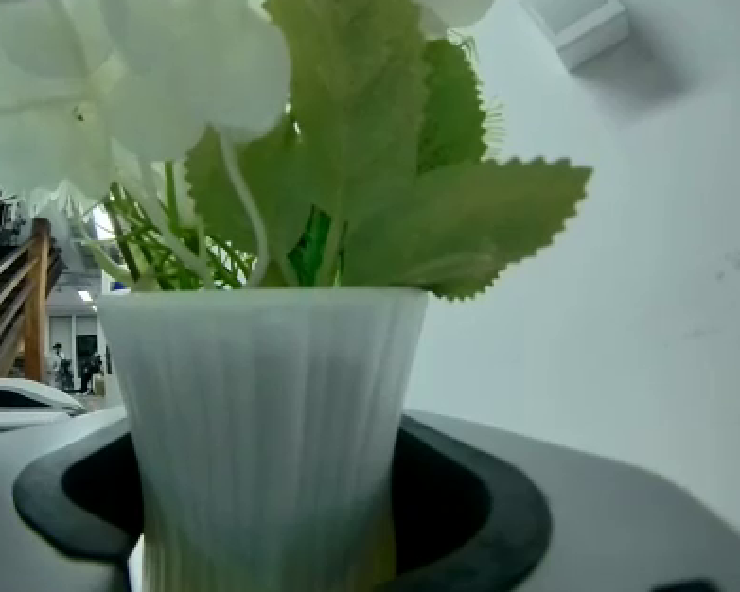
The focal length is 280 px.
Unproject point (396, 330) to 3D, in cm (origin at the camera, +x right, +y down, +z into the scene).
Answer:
(0.7, 0.8, 7.3)

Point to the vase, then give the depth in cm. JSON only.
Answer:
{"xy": [265, 496], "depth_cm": 6.5}

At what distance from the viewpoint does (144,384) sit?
5.4 centimetres

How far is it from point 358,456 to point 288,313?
47 millimetres

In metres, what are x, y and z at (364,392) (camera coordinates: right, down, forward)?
(-0.001, 0.024, 0.072)

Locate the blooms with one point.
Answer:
(114, 0)

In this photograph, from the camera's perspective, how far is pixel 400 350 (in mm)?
76

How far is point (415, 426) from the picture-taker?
95 millimetres

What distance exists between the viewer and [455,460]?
0.247 feet

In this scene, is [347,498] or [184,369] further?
[347,498]

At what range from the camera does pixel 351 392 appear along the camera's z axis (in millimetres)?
70

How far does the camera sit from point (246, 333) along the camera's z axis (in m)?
0.057

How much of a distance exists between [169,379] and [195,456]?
0.023 m

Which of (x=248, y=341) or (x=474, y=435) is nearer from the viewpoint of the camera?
(x=248, y=341)

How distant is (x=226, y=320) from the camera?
5.5cm

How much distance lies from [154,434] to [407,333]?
7.2 cm

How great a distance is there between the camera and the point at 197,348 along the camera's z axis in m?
0.055

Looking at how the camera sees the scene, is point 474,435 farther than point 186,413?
Yes
